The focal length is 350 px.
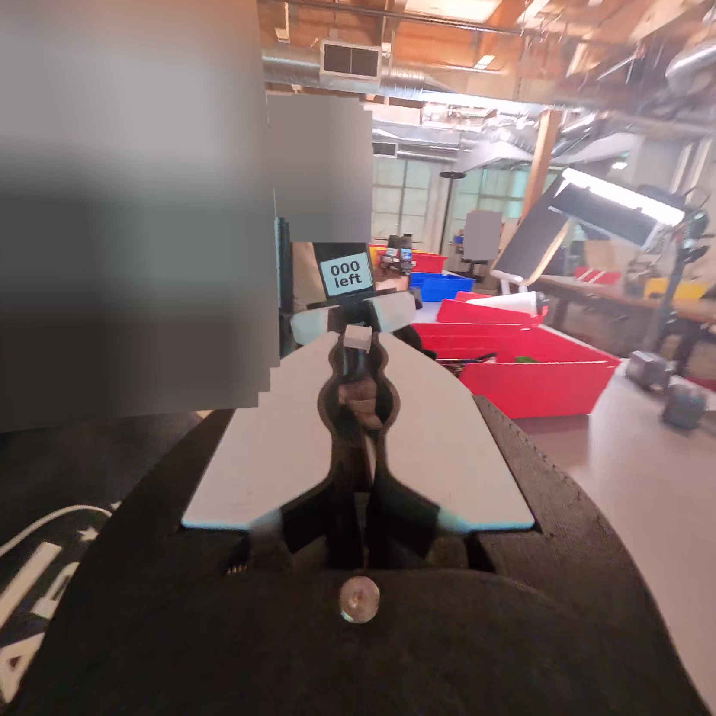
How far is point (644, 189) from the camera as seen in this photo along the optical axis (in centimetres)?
78.8

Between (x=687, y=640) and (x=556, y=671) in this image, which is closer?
(x=556, y=671)

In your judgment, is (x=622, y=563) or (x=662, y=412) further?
(x=662, y=412)

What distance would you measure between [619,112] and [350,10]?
333.2 cm

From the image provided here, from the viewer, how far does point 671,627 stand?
0.268m

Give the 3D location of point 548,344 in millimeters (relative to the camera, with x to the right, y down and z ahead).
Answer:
(378, -25, 690)

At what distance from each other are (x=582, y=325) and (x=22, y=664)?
12.941 feet

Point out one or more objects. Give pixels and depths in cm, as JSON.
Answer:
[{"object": "small white block", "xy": [358, 339], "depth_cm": 13.6}, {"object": "grey table", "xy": [685, 528], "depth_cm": 36.5}]

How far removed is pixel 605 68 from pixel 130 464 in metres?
5.990

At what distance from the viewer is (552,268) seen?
4526 millimetres

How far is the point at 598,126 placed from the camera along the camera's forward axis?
171.58 inches

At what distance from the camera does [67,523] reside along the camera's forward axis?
18.6cm

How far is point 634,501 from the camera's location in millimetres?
400

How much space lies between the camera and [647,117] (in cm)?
419.6

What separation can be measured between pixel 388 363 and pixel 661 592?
0.369 metres

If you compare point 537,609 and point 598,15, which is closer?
point 537,609

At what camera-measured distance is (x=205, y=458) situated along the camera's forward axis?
0.076 metres

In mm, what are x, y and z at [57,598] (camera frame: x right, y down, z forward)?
(-142, 114, 165)
